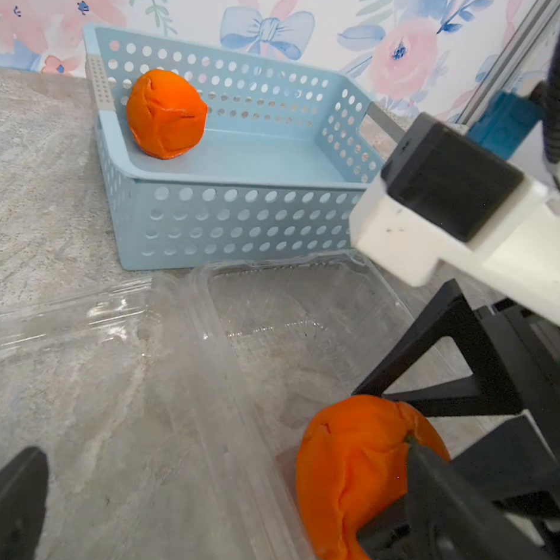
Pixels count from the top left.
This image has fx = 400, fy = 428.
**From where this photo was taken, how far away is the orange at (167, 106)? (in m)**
0.347 metres

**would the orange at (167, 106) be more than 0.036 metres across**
yes

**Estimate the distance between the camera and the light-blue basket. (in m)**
0.262 metres

